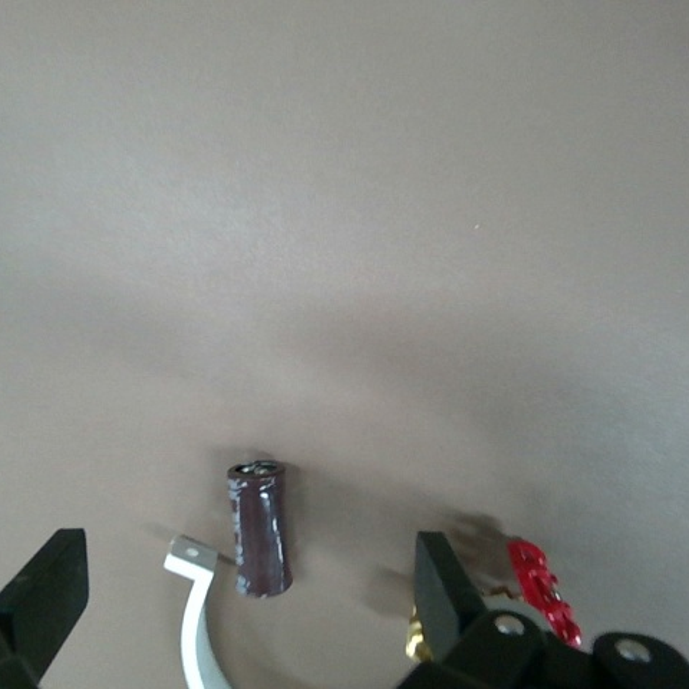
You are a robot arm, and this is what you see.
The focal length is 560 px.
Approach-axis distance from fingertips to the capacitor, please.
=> The axial distance from the jaws to the capacitor is 10.4 centimetres.
